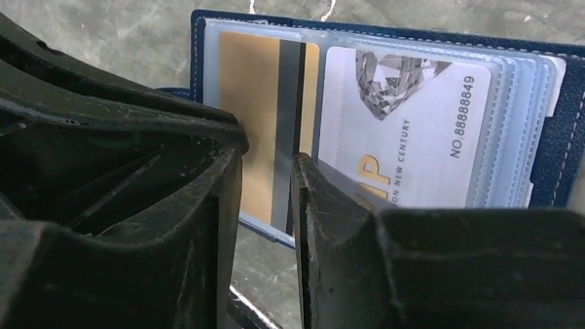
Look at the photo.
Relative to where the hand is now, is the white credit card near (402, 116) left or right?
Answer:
right
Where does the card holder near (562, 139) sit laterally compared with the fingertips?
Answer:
right: 3.2 in
